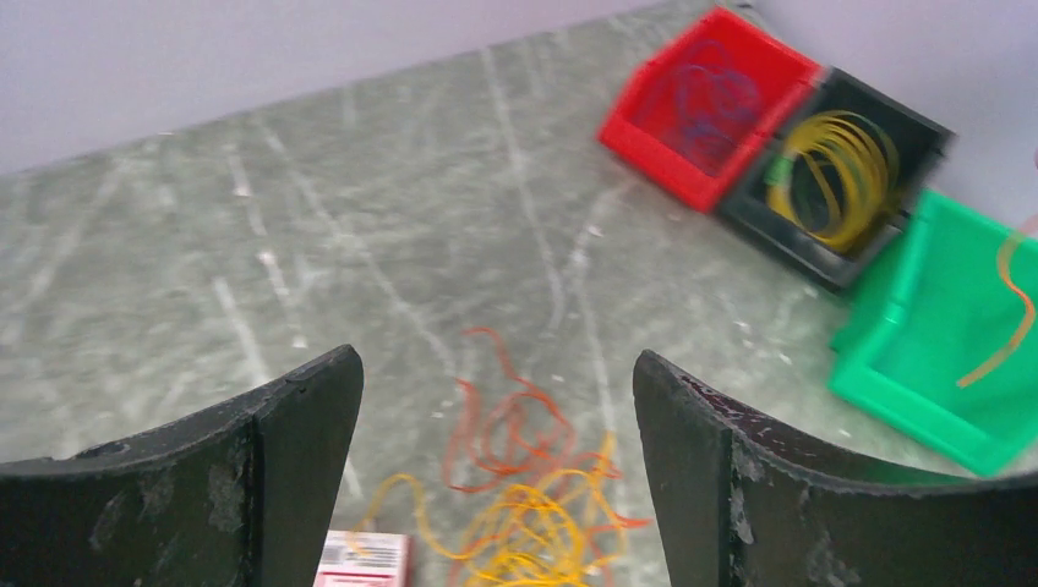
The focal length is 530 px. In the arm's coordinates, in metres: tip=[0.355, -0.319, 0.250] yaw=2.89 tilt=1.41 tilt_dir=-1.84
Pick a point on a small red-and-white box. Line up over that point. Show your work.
Small red-and-white box: at (365, 555)
Going straight down, the gripper lands at: (473, 499)
Error right in the image ~ -0.065 m
Error up in the image ~ -0.036 m
Image right, in the arm's axes = (cos(yaw), sin(yaw)) = (cos(2.89), sin(2.89)) = (-0.969, 0.249)
Image up, in the arm's axes = (-sin(yaw), cos(yaw)) = (-0.249, -0.969)
Move = error right * image right + error up * image up = -0.065 * (-0.969, 0.249) + (-0.036) * (-0.249, -0.969) = (0.072, 0.019) m
Goal = tip + move = (0.355, -0.319) + (0.072, 0.019) = (0.427, -0.300) m
Distance to move = sqrt(0.072**2 + 0.019**2) = 0.074 m
Lined up before the move (within 0.02 m)? 0.074 >= 0.02, so no
